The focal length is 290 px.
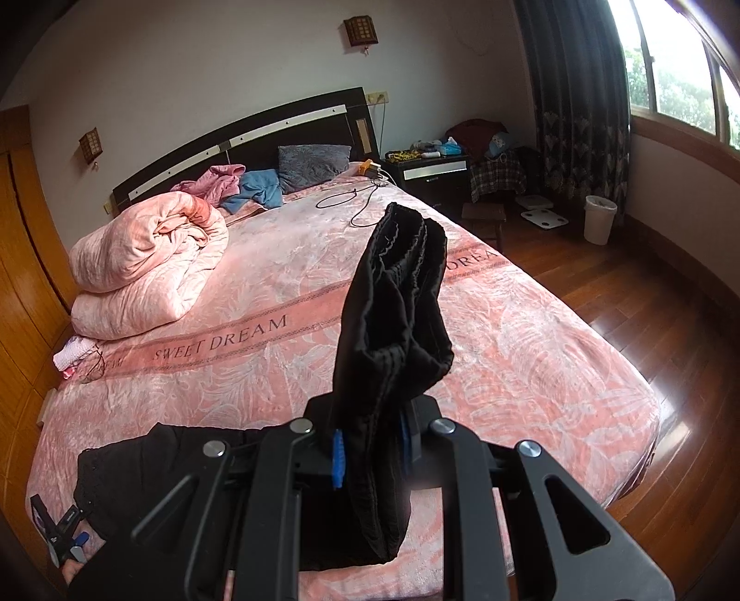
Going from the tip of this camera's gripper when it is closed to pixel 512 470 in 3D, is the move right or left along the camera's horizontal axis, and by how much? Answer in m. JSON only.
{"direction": "right", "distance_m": 0.040}

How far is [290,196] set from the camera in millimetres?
1449

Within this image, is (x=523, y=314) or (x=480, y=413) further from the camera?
(x=523, y=314)

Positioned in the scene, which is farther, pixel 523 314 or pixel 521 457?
pixel 523 314

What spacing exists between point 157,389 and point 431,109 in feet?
7.377

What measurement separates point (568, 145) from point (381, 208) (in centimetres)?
184.1

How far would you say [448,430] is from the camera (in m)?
0.078

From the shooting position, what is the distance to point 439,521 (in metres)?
0.244

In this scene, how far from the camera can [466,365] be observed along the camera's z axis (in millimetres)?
426

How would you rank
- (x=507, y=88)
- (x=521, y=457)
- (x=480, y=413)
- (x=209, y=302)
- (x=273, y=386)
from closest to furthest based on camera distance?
1. (x=521, y=457)
2. (x=480, y=413)
3. (x=273, y=386)
4. (x=209, y=302)
5. (x=507, y=88)

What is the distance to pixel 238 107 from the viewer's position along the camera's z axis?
138.7cm

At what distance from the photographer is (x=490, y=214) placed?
1418mm

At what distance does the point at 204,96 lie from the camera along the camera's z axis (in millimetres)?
1263

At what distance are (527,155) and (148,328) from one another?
271.2cm

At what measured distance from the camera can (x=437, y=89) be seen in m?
1.632

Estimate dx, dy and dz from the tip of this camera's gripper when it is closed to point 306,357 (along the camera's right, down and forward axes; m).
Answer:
(-0.119, 0.062, 0.373)

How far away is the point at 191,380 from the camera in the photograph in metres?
0.511

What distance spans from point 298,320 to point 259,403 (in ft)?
0.693

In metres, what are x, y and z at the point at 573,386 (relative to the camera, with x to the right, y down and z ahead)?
(0.309, 0.127, 0.340)

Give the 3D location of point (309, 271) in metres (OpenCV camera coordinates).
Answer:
(-0.166, -0.086, 0.756)

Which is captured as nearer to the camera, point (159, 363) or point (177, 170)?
point (159, 363)

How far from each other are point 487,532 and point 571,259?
172.5cm

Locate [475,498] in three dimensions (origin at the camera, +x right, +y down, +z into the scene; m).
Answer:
(0.024, 0.045, 0.051)

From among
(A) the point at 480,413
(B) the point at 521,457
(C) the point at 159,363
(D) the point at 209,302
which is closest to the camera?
(B) the point at 521,457

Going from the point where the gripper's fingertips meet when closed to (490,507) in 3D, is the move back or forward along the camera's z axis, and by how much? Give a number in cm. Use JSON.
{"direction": "back", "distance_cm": 8.1}

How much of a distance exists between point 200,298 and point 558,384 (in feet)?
3.097

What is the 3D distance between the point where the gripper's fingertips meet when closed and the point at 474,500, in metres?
0.082
